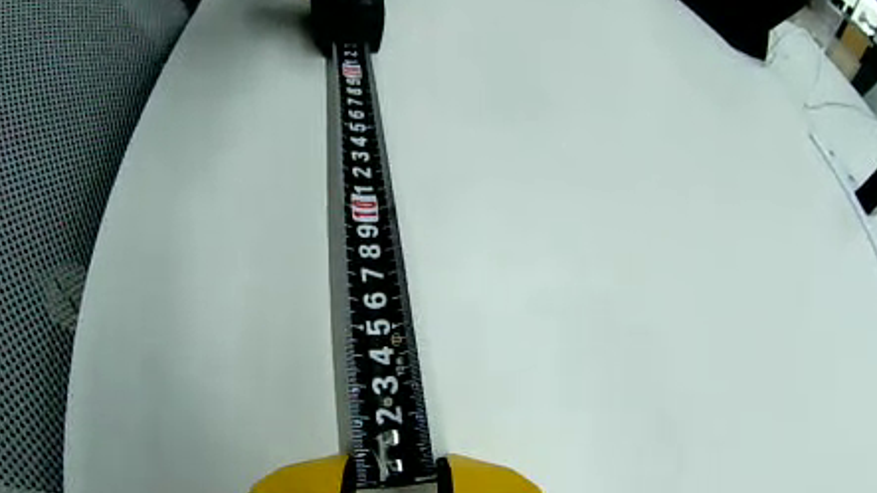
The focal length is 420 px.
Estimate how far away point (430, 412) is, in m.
0.136
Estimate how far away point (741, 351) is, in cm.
14.6
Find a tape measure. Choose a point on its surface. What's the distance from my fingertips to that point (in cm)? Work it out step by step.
Where the fingertips would meet: at (409, 439), depth ≈ 12.5 cm
Tape measure: at (389, 438), depth ≈ 11.9 cm
Forward = object depth − fingertip depth = 11.9 − 12.5 = -0.6 cm
Right of the fingertips ≈ -0.6 cm
Down from the fingertips ≈ -0.4 cm
Total distance = √(forward² + right² + down²) = √((-0.6)² + (-0.6)² + (-0.4)²) = 0.9 cm
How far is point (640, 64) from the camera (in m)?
0.258
